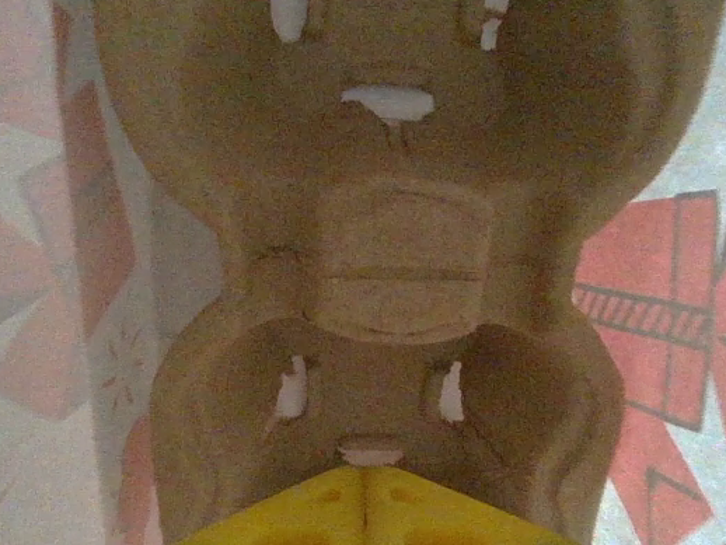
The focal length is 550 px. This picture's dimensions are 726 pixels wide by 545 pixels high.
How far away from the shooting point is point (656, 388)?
11.7 cm

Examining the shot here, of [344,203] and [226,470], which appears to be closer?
[344,203]

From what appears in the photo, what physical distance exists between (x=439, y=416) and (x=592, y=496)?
53mm

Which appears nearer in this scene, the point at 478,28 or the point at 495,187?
the point at 495,187

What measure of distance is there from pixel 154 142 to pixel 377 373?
0.095 m

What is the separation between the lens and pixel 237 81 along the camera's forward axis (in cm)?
11.0

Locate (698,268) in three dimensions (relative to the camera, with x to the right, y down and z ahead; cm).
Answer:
(6.6, -0.1, 10.7)

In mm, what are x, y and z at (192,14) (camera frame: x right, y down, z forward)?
(-29, -43, 93)

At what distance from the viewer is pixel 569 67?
110mm

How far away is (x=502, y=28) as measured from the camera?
0.130 meters

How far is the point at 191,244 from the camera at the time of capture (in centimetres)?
14.8

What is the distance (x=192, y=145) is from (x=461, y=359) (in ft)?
0.327

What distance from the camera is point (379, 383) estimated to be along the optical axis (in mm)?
164

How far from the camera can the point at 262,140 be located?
112mm

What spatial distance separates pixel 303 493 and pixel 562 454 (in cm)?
7.1

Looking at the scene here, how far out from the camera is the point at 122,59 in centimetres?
8.8

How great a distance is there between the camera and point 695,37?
0.095m

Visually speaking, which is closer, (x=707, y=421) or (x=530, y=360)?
(x=707, y=421)

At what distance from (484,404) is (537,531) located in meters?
0.085

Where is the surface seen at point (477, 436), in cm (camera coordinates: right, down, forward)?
(3.3, 4.7, 15.6)

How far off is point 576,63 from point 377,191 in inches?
1.85
